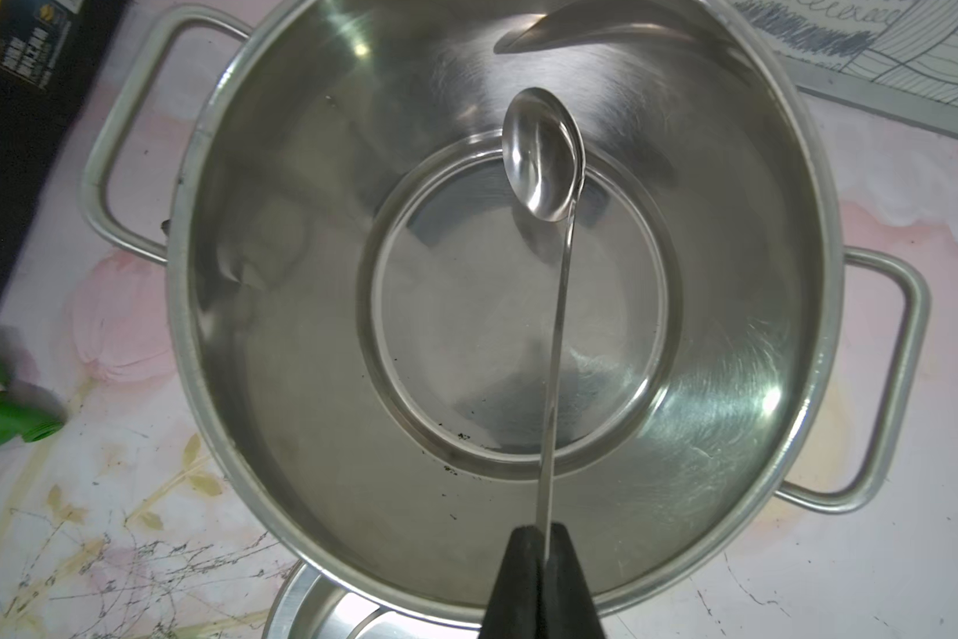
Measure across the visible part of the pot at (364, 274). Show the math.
True size ≈ 26.3 cm
Edge pixels: (199, 427), (802, 105)
Size in the image = sqrt((802 - 199)^2 + (427 - 105)^2) = 684 px
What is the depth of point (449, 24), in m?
0.197
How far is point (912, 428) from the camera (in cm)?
31.6
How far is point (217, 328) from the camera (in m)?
0.162
